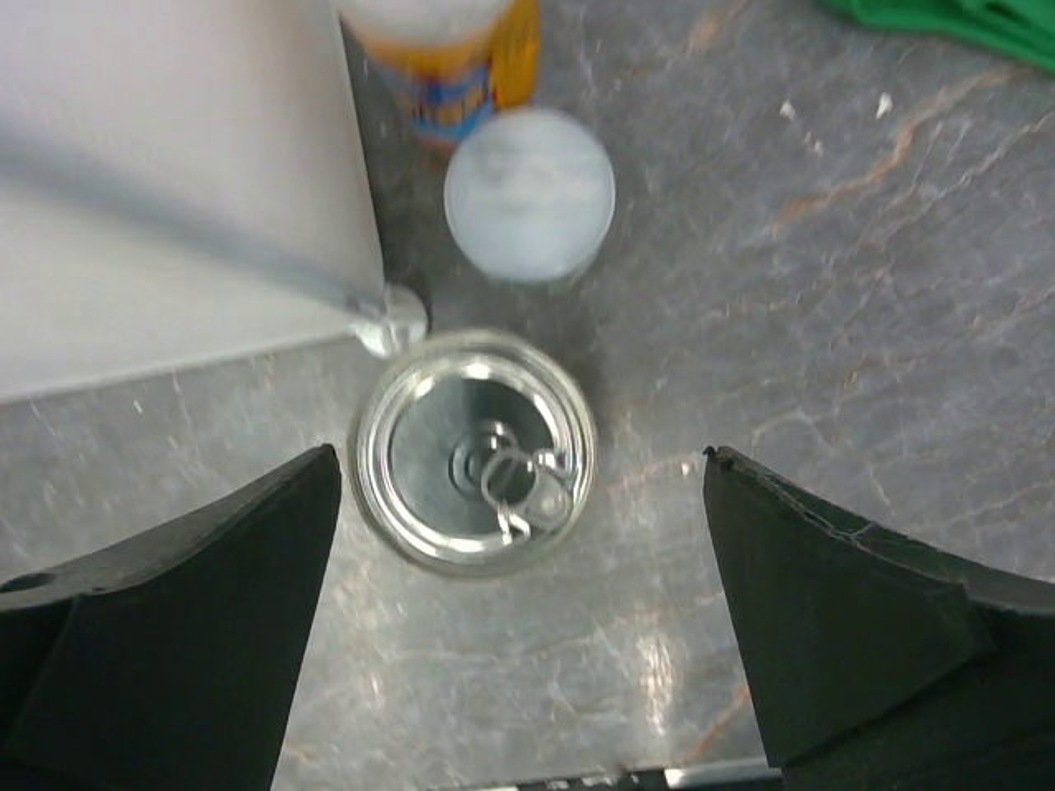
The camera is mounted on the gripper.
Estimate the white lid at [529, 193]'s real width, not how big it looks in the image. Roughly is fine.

0.07 m.

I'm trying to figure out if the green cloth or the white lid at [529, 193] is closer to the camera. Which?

The white lid.

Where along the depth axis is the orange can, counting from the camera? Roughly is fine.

0.20 m.

